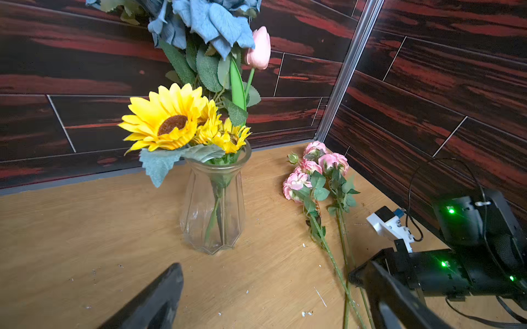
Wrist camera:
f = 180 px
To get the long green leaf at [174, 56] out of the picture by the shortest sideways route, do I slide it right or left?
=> left
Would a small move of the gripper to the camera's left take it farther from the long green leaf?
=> no
